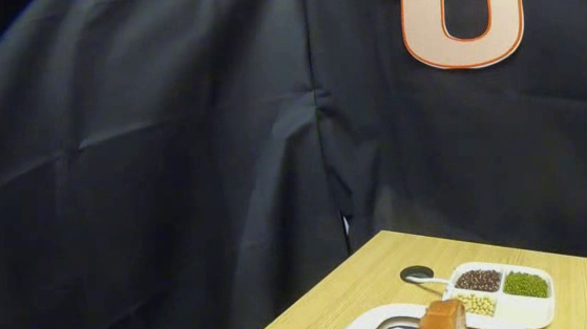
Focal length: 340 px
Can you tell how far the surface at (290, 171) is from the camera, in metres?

Roughly 0.90m from the viewpoint.

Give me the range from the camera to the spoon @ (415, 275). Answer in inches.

I'd say 20in.

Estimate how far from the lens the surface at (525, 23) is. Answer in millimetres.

That's 542mm.

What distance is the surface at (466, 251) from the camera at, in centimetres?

55cm or so.

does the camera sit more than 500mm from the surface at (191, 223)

Yes.

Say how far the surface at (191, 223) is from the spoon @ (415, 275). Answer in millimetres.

They're about 504mm apart.

